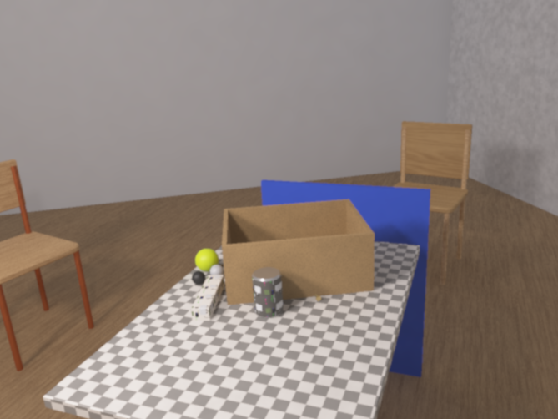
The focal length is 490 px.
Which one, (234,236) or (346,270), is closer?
(346,270)

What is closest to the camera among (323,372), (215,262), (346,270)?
(323,372)

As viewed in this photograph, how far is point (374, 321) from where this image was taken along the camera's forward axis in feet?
3.924

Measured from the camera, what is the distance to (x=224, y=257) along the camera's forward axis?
1.269 m

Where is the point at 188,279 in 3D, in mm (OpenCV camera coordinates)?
(-268, 208, 1472)

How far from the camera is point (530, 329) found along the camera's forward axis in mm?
2308

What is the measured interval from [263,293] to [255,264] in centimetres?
9.7

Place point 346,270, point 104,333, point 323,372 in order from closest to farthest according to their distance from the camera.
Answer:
point 323,372 → point 346,270 → point 104,333

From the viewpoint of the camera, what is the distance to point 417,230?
183.4 centimetres

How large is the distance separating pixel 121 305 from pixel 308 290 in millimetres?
1751

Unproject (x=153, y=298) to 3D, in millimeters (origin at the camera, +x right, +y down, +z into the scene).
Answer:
(-710, 506, 2815)

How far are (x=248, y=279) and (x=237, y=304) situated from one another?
0.258 ft

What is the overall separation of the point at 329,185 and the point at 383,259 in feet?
1.541

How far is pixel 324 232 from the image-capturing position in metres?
1.584

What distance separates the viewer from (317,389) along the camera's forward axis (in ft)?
3.214

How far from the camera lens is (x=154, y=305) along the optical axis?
133.4 cm

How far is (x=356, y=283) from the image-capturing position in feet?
4.356

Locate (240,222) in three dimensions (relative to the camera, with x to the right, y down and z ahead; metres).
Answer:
(-0.120, 0.041, 1.548)

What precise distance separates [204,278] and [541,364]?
1.554 meters

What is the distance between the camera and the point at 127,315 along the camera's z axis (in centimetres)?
265.8

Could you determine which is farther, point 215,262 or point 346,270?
point 215,262

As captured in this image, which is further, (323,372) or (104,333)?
(104,333)

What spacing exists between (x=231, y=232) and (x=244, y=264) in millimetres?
291
